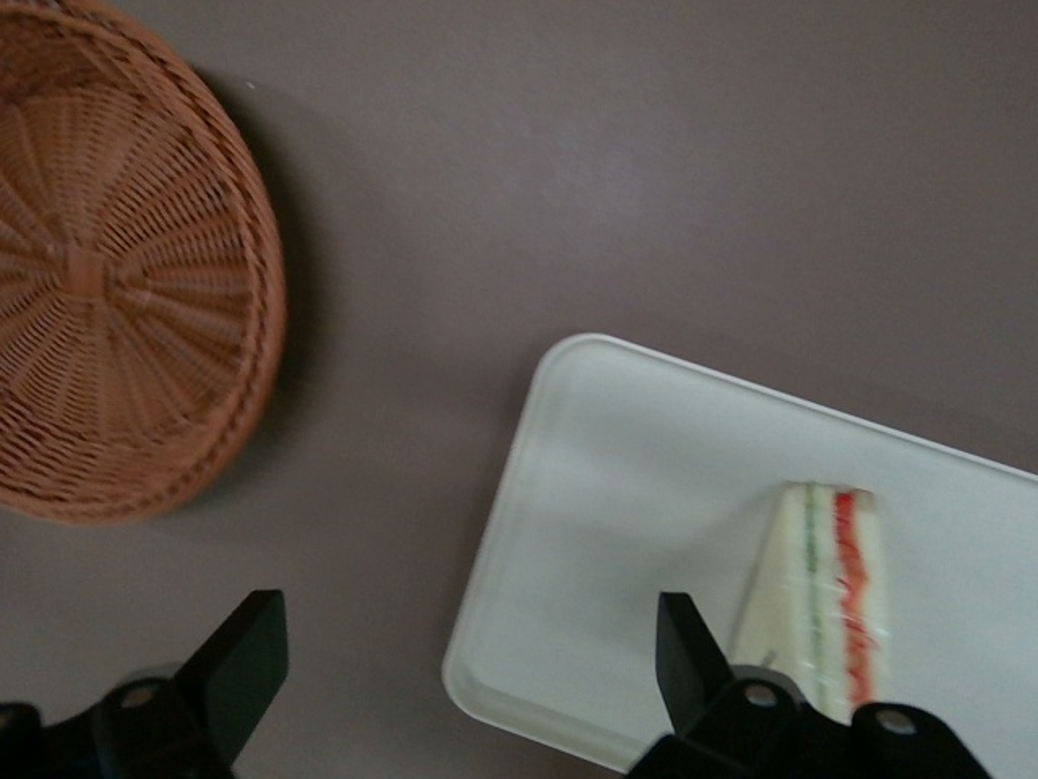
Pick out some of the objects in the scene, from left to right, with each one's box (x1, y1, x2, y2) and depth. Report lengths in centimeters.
1. brown wicker basket: [0, 0, 285, 523], 38.5 cm
2. white tray: [444, 336, 1038, 777], 37.6 cm
3. wrapped sandwich: [731, 484, 889, 722], 31.4 cm

